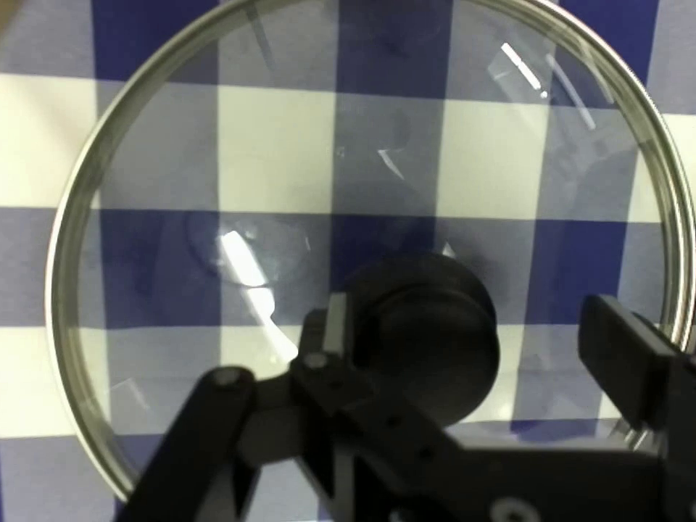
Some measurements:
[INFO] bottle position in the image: Not visible.
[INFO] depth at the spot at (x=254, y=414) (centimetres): 11.1
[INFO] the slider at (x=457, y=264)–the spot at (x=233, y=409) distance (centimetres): Not in the image.
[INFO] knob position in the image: (x=437, y=347)
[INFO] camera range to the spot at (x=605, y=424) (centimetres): 23.3
